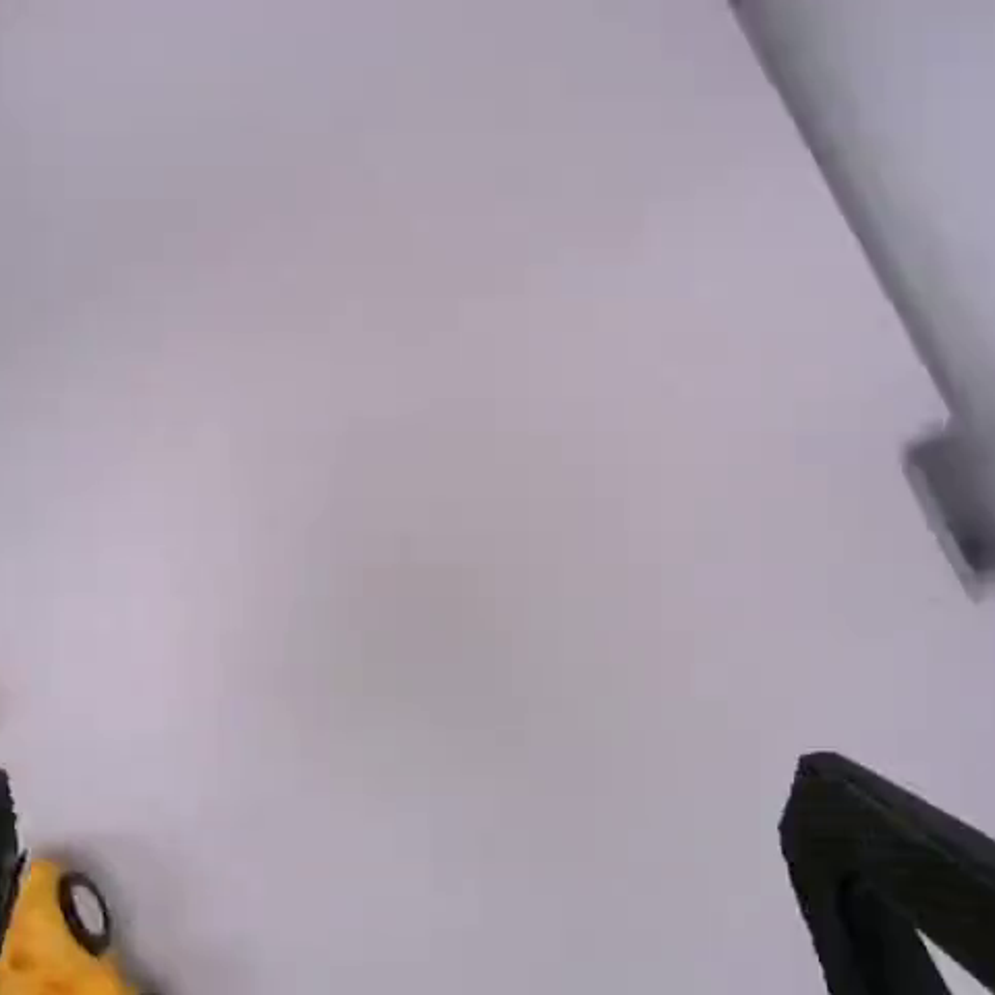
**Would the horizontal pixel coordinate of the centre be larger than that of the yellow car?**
Yes

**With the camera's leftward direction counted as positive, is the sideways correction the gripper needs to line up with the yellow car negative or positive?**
Positive

